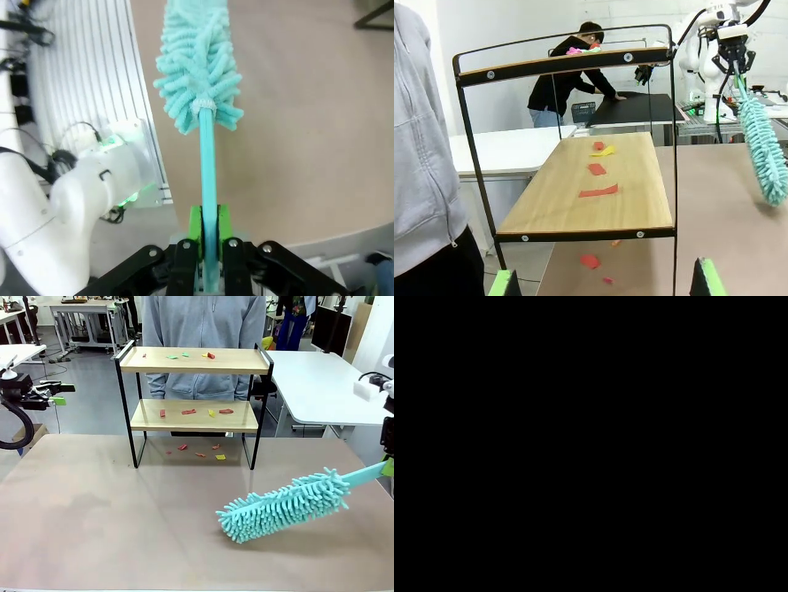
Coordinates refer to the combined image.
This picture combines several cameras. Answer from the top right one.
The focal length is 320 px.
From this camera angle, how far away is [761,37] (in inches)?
120.08

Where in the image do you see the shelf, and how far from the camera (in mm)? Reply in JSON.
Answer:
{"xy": [589, 193], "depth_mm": 423}

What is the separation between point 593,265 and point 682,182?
37.7 cm

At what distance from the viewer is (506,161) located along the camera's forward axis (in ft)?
3.78

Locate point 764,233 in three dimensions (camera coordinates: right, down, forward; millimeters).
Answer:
(330, 153, 530)

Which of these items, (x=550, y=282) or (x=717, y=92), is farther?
(x=717, y=92)

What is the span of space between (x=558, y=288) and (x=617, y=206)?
0.20 meters

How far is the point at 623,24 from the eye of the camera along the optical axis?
10.445ft

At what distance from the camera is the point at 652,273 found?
478 mm

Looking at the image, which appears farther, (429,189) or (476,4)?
(476,4)

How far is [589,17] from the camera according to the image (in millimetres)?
3191

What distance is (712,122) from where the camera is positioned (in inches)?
73.56

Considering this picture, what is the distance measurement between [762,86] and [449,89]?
254.0 centimetres

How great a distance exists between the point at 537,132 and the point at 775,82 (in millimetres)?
2921

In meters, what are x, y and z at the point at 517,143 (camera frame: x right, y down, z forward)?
(-0.327, -0.026, 1.401)

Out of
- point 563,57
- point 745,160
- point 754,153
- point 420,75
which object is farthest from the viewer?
point 745,160

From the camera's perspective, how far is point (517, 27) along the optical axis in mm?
3054

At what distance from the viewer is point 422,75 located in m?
0.56
